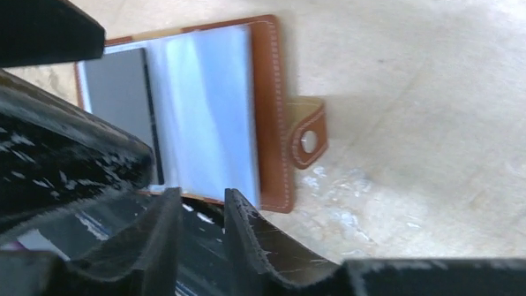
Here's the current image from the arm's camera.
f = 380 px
State whether the brown card holder near (289,117) appears to the right or left of the fingertips in the image.
Right.

is the pale grey credit card near (117,77) farther than 60 millimeters from the gripper fingertips, measured straight-line?
Yes.

Horizontally in the frame, is the hand to the right or left of the wallet near (231,132)?
Left.

Moving the pale grey credit card near (117,77) toward the wallet near (231,132): up or down, as seen in the picture?
Down.

